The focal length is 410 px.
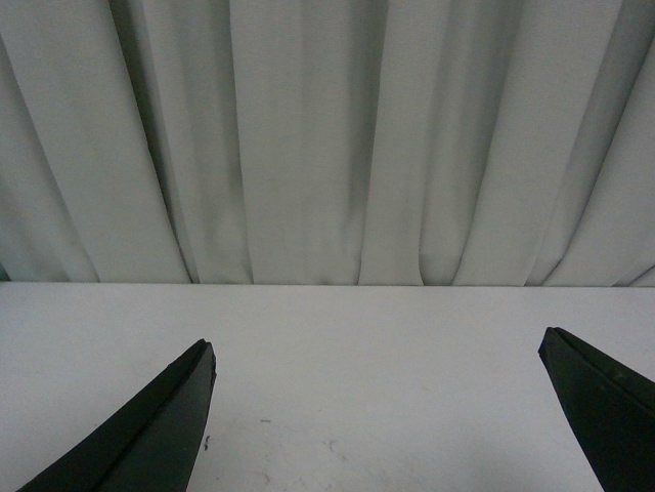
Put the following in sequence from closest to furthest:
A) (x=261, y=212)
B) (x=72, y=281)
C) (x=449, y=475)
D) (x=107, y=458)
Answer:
(x=107, y=458)
(x=449, y=475)
(x=261, y=212)
(x=72, y=281)

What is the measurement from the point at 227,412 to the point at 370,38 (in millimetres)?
374

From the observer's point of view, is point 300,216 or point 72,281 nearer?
point 300,216

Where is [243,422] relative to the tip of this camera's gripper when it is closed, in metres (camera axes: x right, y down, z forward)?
(-0.086, 0.136, 0.274)

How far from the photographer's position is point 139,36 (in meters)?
0.386

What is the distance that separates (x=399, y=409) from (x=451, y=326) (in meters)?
0.144

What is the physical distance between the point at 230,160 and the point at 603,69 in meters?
0.380

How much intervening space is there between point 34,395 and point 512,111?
548 millimetres

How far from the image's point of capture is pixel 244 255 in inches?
20.81

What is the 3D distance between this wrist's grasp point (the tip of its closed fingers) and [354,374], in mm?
343

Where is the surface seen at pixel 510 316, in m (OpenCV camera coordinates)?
(0.227, 0.081, 0.504)

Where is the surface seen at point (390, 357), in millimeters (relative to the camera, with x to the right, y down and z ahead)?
(69, 117, 448)

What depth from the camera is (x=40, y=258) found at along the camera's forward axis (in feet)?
1.786

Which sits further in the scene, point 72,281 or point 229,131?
point 72,281

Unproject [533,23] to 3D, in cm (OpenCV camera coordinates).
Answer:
(17.7, -19.6, 34.8)

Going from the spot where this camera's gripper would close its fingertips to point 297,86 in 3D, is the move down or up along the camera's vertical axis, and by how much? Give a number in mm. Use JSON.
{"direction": "up", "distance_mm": 177}

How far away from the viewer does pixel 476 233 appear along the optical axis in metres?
0.483

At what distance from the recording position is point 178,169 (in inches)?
17.31

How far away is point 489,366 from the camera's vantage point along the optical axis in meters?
0.434

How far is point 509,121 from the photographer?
0.396 meters

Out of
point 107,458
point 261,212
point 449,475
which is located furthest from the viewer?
point 261,212

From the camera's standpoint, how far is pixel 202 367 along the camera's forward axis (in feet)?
0.314

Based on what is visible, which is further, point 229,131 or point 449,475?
point 229,131

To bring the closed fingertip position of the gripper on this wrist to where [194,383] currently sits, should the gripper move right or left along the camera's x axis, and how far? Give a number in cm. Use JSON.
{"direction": "left", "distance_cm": 3.8}

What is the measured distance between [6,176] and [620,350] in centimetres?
72.9

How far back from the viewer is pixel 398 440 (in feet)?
1.180

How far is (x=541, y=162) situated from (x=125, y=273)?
0.527 metres
